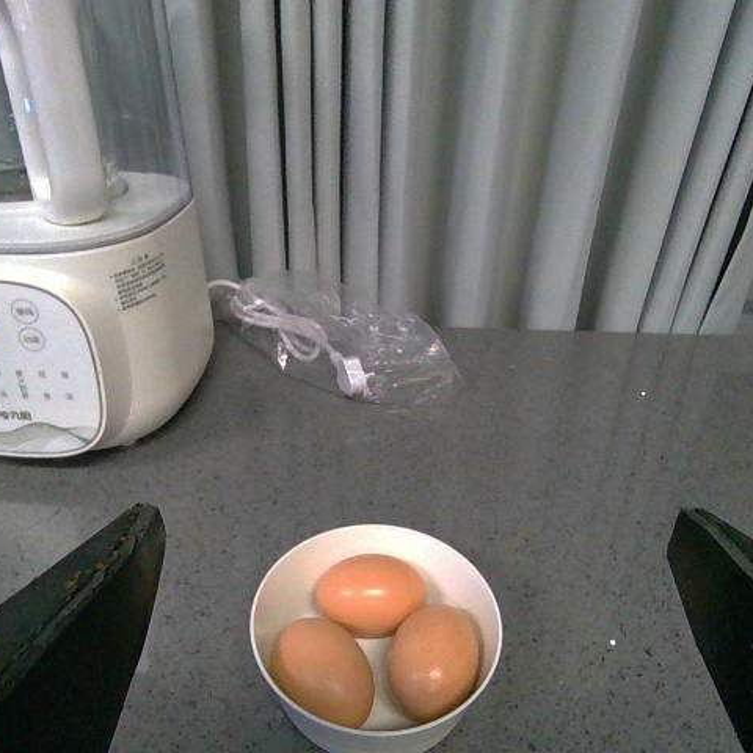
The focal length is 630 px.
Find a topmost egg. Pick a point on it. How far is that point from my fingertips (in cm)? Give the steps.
Where the fingertips would meet: pixel (404, 525), depth ≈ 10.0 cm
Topmost egg: pixel (366, 592), depth ≈ 31.4 cm
Ahead = object depth - fingertip depth = 31.4 - 10.0 = 21.4 cm
Right of the fingertips ≈ -0.3 cm
Down from the fingertips ≈ 8.2 cm
Total distance = √(ahead² + right² + down²) = √(21.4² + (-0.3)² + 8.2²) = 22.9 cm
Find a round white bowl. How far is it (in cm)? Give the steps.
Position in the image: (283, 600)
Edge pixels: (251, 638), (501, 638)
Span in pixels = 501 - 251 = 250 px
Actual span ≈ 11.6 cm
Depth = focal length · actual span / span in pixels = 630 · 11.6 / 250 = 29.2 cm
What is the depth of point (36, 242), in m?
0.365
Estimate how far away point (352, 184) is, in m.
0.602
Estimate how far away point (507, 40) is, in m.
0.531
